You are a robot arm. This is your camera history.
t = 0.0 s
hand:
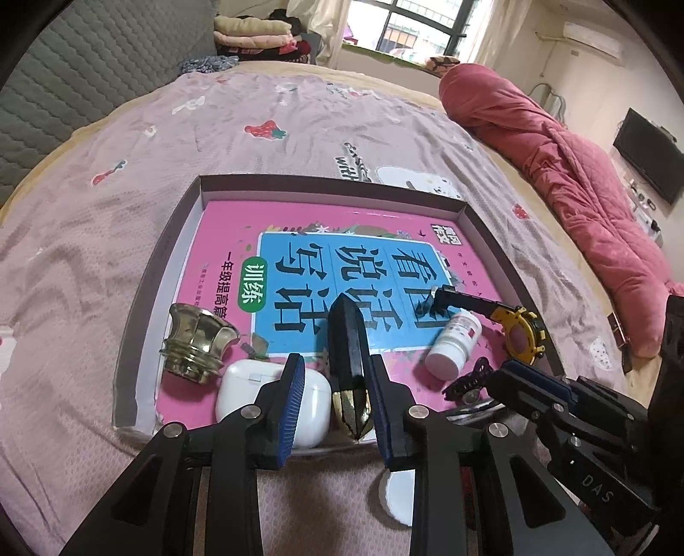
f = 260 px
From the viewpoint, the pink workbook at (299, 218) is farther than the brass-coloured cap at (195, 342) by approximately 12.8 cm.
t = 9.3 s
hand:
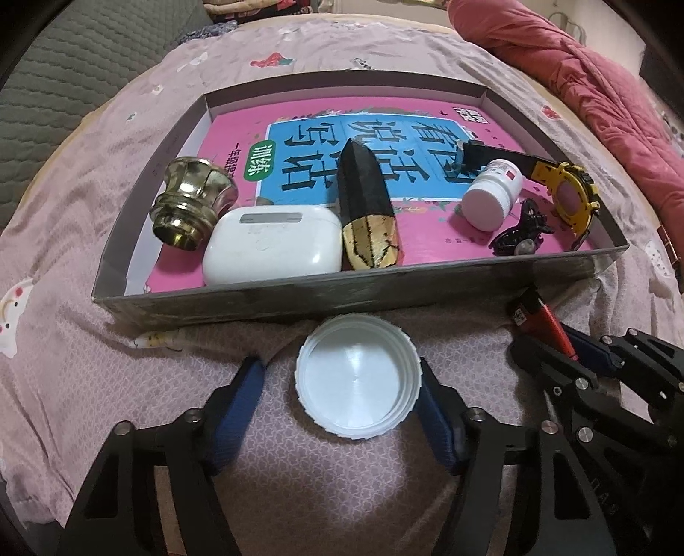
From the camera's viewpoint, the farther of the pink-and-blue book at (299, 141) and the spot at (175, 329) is the pink-and-blue book at (299, 141).
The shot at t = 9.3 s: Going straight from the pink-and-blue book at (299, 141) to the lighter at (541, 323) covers 18.9 cm.
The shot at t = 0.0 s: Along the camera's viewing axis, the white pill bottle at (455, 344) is 15.5 cm out.
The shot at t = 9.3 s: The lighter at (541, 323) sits 9.9 cm from the camera.
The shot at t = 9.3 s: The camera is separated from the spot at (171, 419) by 9.1 cm.
